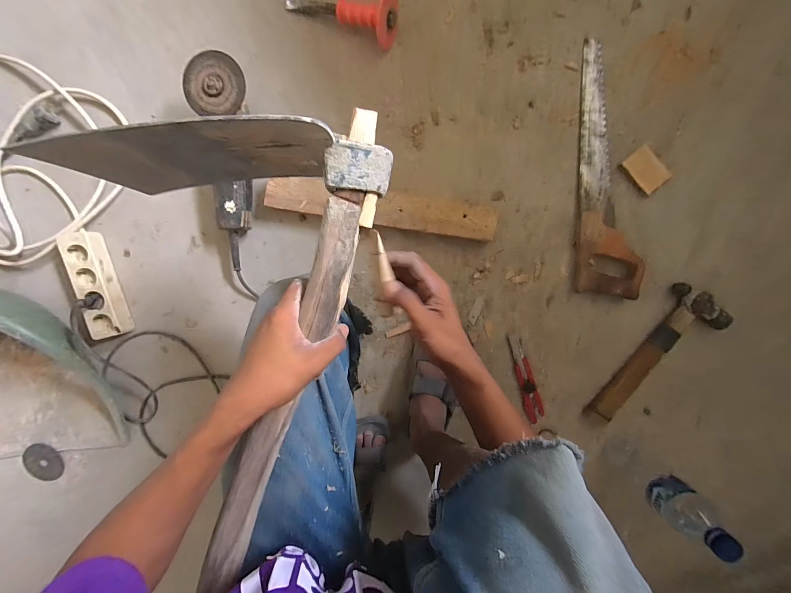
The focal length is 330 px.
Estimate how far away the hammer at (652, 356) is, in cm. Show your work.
Edge pixels: (582, 411), (718, 303)
True size parallel to the image plane ≈ 32.2 cm
Size in pixels = sqrt((718 - 582)^2 + (411 - 303)^2) = 174 px
Distance = focal length * true size / size in pixels = 330 * 32.2 / 174 = 61.1 cm
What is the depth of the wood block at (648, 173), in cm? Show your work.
Edge pixels: (631, 153), (659, 187)
True size parallel to the image plane ≈ 7.8 cm
Size in pixels = sqrt((659 - 631)^2 + (187 - 153)^2) = 44 px
Distance = focal length * true size / size in pixels = 330 * 7.8 / 44 = 58.5 cm
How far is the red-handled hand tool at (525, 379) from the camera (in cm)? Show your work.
Edge pixels: (514, 335), (536, 424)
True size parallel to the image plane ≈ 17.7 cm
Size in pixels = sqrt((536 - 514)^2 + (424 - 335)^2) = 92 px
Distance = focal length * true size / size in pixels = 330 * 17.7 / 92 = 63.5 cm
